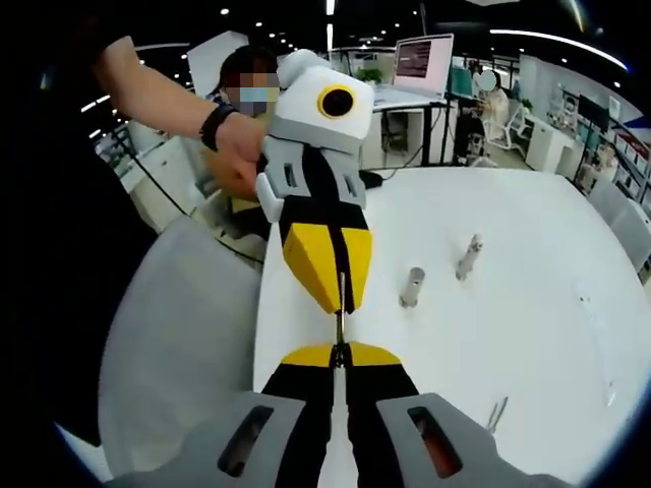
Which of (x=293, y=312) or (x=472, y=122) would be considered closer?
(x=293, y=312)

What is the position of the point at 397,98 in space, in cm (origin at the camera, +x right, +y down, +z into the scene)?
(18.4, -45.8, 52.3)

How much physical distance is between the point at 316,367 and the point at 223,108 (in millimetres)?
276

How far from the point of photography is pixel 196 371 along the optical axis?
181 millimetres

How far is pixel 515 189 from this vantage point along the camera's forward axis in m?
0.440

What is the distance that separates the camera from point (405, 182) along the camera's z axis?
0.480 m

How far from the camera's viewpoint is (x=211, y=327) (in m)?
0.227

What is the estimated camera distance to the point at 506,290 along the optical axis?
0.843 ft

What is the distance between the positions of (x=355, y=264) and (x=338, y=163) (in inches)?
3.47

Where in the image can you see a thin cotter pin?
(340, 323)

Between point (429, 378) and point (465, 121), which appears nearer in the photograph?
point (429, 378)

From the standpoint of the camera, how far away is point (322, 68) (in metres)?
0.113

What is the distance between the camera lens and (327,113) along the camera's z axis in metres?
0.131

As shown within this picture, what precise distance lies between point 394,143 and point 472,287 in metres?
2.597

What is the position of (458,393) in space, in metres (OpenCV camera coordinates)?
(0.141, 0.170, 0.178)

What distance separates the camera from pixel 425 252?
33.0cm

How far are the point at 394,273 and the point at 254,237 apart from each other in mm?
881

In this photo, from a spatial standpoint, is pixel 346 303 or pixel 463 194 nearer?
pixel 346 303
